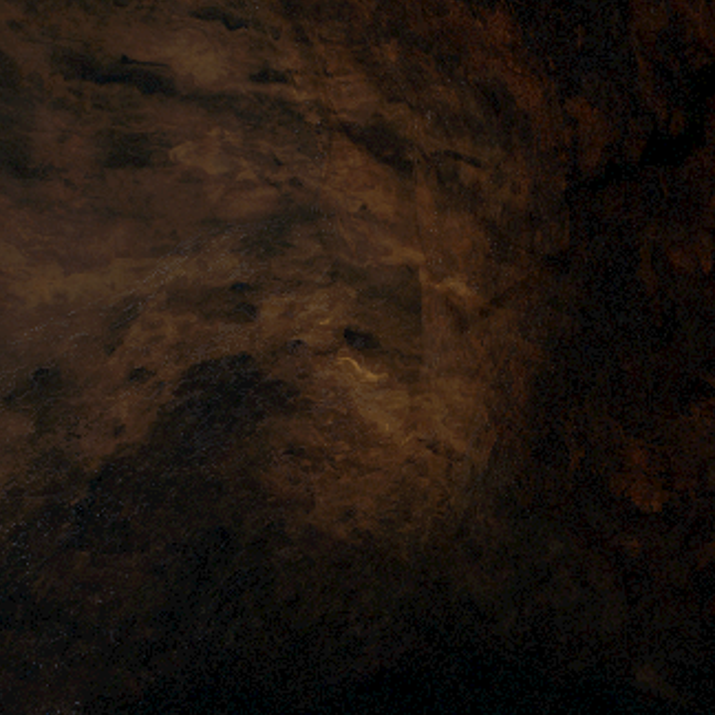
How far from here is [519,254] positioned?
354 cm

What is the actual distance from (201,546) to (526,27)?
3.04 metres

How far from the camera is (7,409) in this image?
5.56 m

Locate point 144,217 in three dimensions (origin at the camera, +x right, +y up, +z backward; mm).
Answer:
(-1753, 1167, -6671)

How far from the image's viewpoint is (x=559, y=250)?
10.4 ft

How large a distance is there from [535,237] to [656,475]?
1437 mm

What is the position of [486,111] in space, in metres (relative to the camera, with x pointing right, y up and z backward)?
(0.67, 1.23, -3.64)

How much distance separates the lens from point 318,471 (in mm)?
4194

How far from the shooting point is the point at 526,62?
3.15 metres

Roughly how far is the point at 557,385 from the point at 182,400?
290 centimetres

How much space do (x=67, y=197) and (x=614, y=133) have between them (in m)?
5.04

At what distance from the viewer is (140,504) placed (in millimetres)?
4347

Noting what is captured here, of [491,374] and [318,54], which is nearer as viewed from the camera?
[491,374]

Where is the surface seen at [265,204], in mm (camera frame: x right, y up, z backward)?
(-772, 1370, -6885)

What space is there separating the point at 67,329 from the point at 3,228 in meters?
0.97

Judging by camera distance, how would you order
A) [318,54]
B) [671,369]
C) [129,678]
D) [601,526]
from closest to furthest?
[671,369] → [601,526] → [129,678] → [318,54]

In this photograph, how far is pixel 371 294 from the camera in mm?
5527

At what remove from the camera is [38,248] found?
21.2ft

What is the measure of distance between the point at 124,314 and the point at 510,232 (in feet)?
11.8

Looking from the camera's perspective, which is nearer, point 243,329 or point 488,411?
point 488,411

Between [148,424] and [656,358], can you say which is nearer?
[656,358]

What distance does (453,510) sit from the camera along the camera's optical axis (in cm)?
359

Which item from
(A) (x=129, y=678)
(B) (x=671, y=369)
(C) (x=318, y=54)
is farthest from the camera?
(C) (x=318, y=54)
